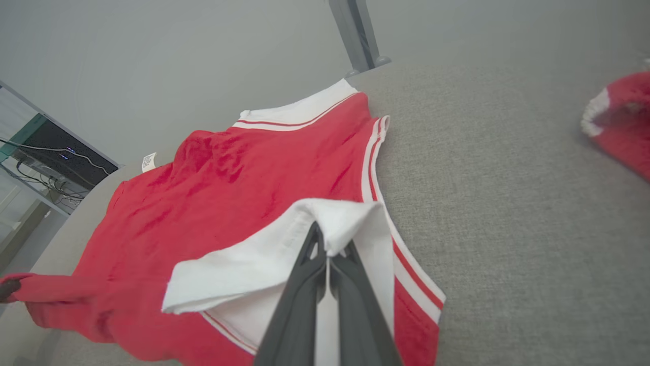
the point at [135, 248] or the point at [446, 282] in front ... The point at [446, 282]
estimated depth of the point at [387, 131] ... 0.220 m
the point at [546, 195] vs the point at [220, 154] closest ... The point at [546, 195]
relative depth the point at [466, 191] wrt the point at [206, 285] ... 0.031 m
